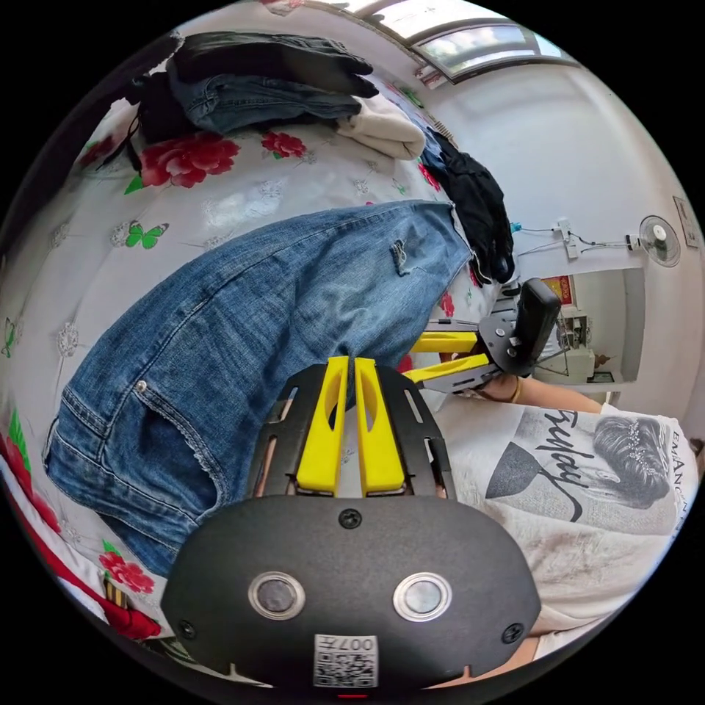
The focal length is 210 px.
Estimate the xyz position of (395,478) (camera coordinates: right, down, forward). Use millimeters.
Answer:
(14, 40, 62)

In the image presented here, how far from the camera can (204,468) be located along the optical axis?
0.420ft

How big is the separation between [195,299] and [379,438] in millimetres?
170

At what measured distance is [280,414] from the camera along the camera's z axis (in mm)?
83

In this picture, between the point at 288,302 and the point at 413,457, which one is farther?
the point at 288,302

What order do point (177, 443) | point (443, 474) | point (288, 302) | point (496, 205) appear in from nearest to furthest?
point (443, 474) → point (177, 443) → point (288, 302) → point (496, 205)

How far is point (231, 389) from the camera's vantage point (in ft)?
0.492

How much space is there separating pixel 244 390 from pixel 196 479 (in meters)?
0.094

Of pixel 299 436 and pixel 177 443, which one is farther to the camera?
pixel 177 443

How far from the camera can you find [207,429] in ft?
0.442

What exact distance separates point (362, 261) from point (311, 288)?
0.316 feet

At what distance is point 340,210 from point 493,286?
37.64 inches

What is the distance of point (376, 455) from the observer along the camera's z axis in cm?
7.0

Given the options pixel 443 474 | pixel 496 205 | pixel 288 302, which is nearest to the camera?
pixel 443 474

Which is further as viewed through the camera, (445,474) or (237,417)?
(237,417)

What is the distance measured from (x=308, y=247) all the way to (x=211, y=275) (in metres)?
0.116

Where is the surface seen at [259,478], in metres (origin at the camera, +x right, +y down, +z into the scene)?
(-0.033, 0.041, 0.060)

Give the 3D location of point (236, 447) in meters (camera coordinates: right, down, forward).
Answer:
(-0.101, 0.076, 0.150)

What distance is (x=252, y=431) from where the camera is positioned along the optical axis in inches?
6.44

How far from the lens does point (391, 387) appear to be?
100 millimetres

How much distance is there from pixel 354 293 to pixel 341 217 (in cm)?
11.9

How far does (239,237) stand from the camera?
6.62 inches

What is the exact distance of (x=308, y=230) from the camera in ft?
0.717
